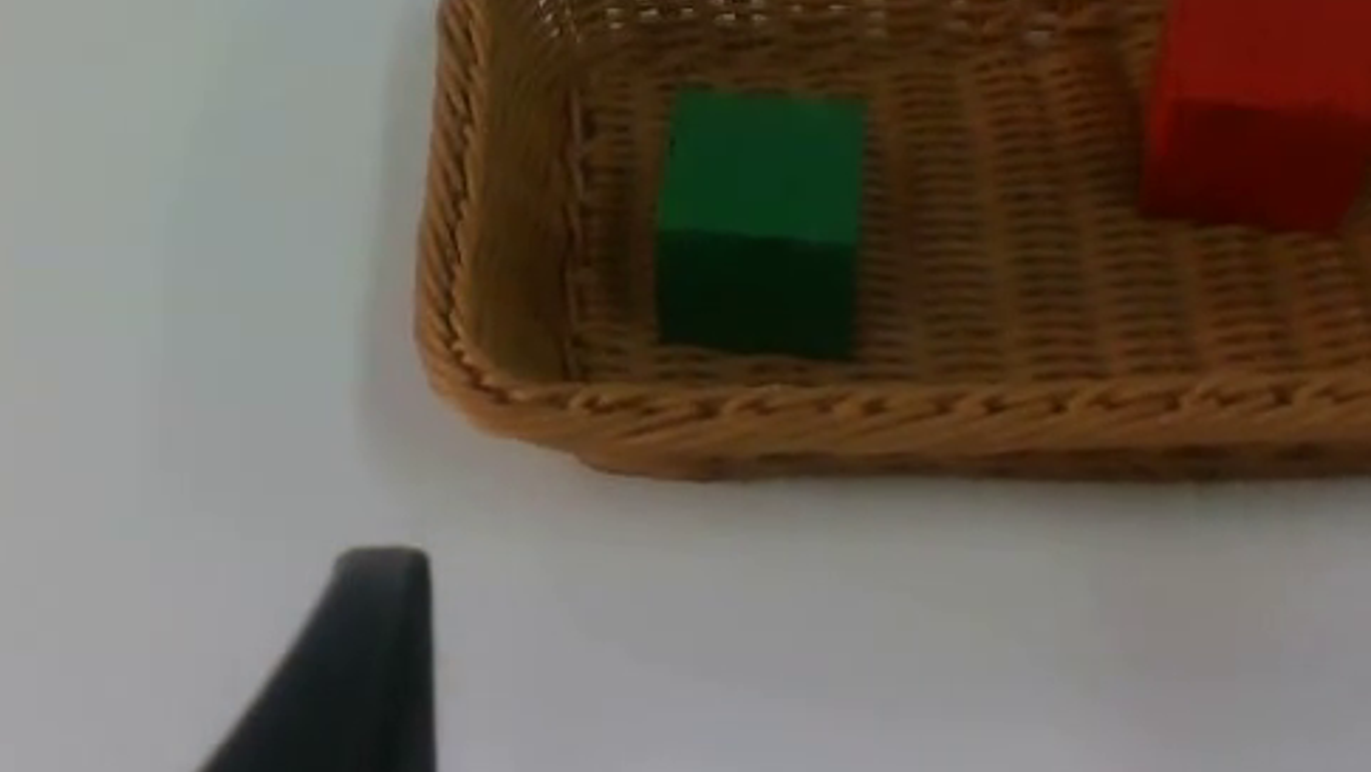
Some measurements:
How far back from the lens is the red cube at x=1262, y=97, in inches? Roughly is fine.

about 17 in

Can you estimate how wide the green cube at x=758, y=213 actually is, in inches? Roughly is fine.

about 2 in

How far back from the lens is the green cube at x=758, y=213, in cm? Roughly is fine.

about 42 cm

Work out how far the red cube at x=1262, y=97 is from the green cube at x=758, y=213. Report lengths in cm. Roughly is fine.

about 13 cm

